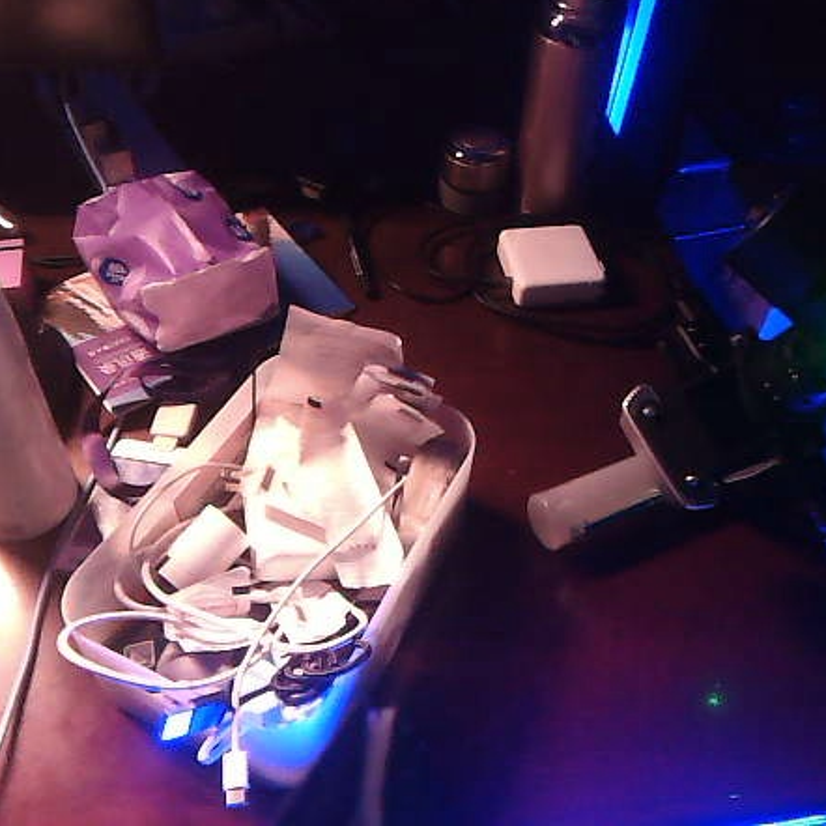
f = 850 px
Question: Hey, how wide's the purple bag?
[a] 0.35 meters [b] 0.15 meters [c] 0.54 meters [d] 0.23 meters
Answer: [b]

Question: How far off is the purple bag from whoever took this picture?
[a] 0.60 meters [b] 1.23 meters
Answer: [a]

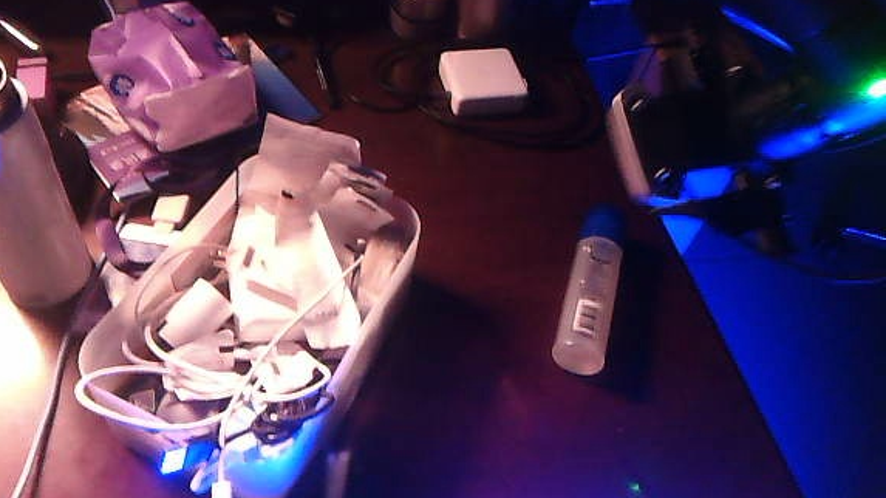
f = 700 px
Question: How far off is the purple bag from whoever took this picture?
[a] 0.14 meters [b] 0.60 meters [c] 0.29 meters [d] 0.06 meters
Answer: [b]

